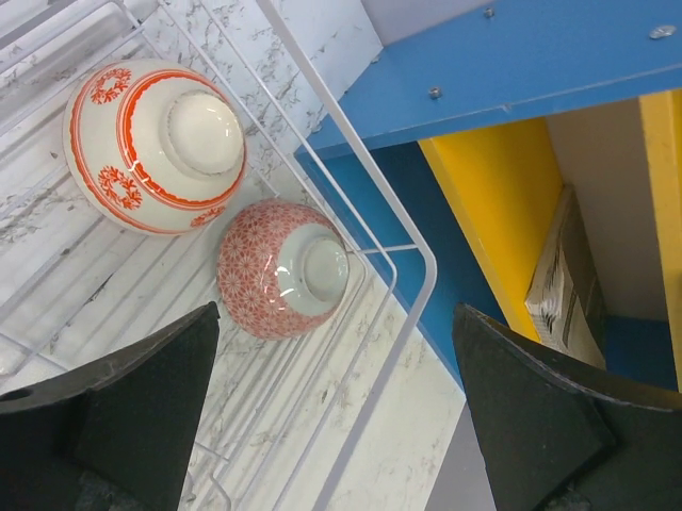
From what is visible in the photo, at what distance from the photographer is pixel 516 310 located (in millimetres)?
407

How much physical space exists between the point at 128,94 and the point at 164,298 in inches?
5.70

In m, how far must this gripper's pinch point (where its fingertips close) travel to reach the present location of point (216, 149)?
0.14

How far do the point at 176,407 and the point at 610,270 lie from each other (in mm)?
630

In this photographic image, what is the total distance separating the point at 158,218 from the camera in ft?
0.81

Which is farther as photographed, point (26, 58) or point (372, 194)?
point (372, 194)

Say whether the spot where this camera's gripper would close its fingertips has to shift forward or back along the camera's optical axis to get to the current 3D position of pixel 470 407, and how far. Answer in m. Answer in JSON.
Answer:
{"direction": "back", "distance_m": 0.019}

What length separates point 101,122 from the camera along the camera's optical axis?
0.721 ft

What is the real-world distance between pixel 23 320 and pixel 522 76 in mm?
340

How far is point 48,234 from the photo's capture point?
0.830 ft

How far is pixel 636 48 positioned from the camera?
8.61 inches

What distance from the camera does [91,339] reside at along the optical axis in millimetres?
271

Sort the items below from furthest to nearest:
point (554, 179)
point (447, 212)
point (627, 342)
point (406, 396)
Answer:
point (627, 342), point (447, 212), point (406, 396), point (554, 179)

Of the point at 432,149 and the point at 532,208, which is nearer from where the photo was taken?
the point at 432,149

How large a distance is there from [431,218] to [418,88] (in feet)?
0.74

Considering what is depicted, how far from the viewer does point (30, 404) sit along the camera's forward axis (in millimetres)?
67

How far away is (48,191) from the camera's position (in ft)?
0.83

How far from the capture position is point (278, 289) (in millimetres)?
291

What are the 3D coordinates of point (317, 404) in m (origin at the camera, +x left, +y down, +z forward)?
(0.022, 0.147, 0.415)

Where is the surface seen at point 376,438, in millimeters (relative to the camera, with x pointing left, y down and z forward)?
(-44, 212, 483)

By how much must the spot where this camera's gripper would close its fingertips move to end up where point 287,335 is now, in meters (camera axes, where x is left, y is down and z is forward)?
(0.038, 0.040, 0.172)

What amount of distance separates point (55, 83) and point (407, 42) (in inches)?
13.14

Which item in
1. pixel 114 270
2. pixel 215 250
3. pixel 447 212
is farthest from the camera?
pixel 447 212

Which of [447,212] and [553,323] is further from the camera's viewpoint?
[447,212]

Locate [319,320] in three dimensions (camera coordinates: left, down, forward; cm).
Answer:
(1.5, 4.9, 32.1)

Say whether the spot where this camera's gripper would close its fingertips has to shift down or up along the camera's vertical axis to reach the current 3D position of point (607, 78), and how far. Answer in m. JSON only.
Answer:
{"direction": "up", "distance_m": 0.113}

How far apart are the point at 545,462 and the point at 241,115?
33.1cm
